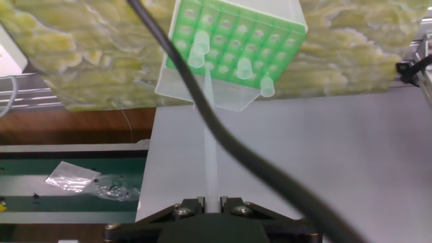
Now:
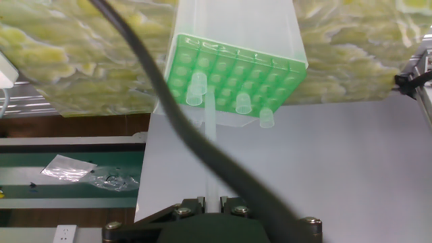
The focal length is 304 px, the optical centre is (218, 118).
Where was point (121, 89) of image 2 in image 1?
[126, 80]
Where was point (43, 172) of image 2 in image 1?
[47, 181]
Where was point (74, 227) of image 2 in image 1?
[76, 241]
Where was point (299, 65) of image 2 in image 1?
[299, 28]
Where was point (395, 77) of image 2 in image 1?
[397, 65]
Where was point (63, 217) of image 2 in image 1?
[66, 233]
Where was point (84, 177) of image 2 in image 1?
[88, 186]
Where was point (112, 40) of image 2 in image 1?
[118, 25]
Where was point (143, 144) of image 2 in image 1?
[146, 150]
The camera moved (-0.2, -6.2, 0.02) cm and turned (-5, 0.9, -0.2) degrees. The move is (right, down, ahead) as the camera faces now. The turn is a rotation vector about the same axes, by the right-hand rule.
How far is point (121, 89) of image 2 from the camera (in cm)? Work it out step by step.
In image 1: (126, 80)
Lens distortion: small
Without the rotation = (126, 80) rotated by (5, -0.9, 0.2) degrees = (120, 52)
Shift in y = 52 - 89 = -37 px
Pixels from centre = 52 - 118 = -66 px
Depth = (focal length · move down - pixels from centre · move ahead) / shift = (304 · (-6.2) - (-66) · 0.02) / (-37) = (-1884.8 - (-1.32)) / (-37) = -1883.48 / (-37) = 50.9 cm
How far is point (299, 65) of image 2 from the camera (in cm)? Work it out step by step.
In image 1: (299, 28)
Lens distortion: small
Without the rotation = (299, 28) rotated by (5, -0.9, 0.2) degrees = (297, -1)
Shift in y = -1 - 65 = -66 px
Pixels from centre = -1 - 118 = -119 px
Depth = (focal length · move down - pixels from centre · move ahead) / shift = (304 · (-6.2) - (-119) · 0.02) / (-66) = (-1884.8 - (-2.38)) / (-66) = -1882.42 / (-66) = 28.5 cm
